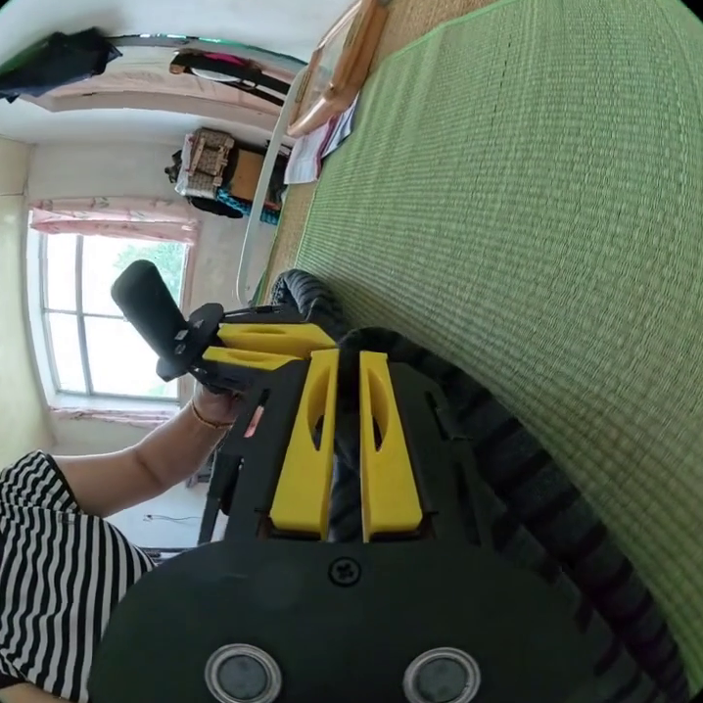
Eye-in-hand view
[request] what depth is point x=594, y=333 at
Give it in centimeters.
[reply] It's about 17.9 cm away.
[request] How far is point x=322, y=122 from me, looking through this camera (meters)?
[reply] Depth: 0.781 m.
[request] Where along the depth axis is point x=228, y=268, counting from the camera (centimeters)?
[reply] Approximately 410.5 cm.
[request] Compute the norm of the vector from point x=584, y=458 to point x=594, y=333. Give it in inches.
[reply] Approximately 4.1 in.
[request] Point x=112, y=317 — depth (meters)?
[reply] The depth is 3.696 m.
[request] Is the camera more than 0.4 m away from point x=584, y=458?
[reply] No.
